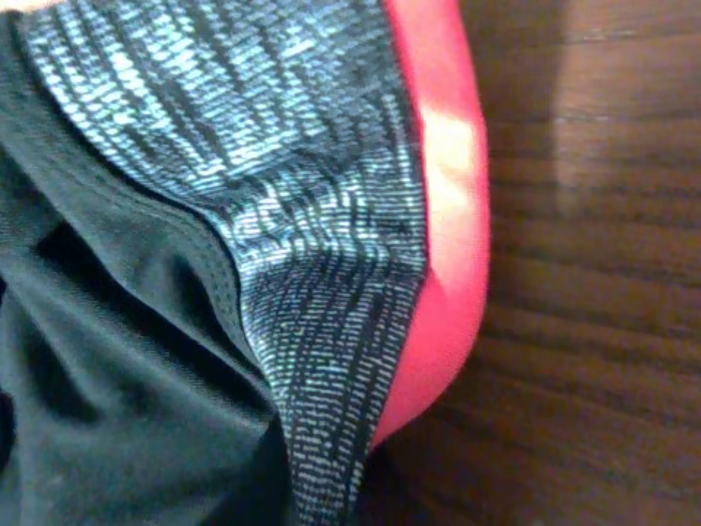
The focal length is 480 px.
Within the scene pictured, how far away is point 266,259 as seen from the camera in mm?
100

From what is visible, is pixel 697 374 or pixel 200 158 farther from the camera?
pixel 200 158

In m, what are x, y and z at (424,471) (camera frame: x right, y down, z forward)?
(0.015, 0.042, 0.096)

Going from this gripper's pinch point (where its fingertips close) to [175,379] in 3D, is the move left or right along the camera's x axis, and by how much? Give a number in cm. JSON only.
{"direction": "left", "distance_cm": 4.1}

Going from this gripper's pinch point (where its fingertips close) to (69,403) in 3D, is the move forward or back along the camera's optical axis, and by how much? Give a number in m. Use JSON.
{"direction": "forward", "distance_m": 0.050}

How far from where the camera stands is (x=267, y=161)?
0.091 m

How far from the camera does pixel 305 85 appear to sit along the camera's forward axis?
0.084 metres

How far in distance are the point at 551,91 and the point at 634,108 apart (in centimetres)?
1.2

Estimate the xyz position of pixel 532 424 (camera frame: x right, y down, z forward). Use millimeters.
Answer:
(32, 28, 85)

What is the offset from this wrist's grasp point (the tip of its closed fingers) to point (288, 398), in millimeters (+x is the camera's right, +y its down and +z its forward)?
(-5, -12, -15)

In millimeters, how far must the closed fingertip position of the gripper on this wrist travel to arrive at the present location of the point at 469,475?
29

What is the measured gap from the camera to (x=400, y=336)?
3.30 inches

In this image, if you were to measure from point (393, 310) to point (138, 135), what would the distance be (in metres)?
0.062

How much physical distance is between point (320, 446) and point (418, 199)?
0.145ft

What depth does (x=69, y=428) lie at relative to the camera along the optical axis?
145mm

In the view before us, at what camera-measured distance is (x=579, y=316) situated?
0.080 metres

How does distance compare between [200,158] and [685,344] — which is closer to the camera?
[685,344]

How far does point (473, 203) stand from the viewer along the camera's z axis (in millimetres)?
80

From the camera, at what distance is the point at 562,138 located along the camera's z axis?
7.7 cm

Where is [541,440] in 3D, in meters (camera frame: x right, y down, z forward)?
(0.033, 0.031, 0.085)

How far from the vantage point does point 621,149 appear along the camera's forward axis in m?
0.073

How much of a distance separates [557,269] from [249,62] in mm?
64

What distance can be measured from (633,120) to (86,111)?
97 mm
